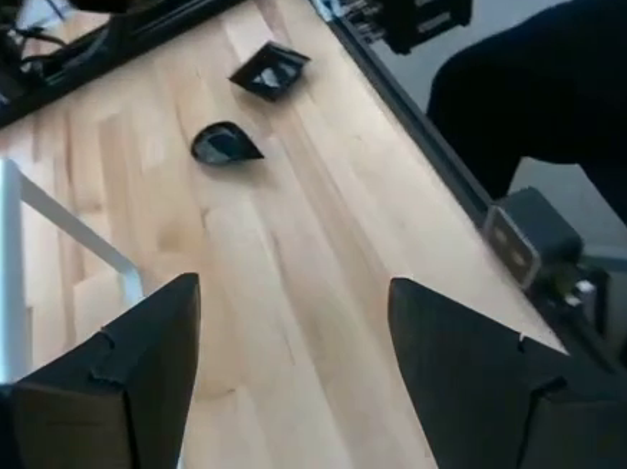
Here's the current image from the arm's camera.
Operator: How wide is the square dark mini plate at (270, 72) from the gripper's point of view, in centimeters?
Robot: 5.9 centimeters
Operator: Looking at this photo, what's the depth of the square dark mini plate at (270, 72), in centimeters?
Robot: 45.4 centimeters
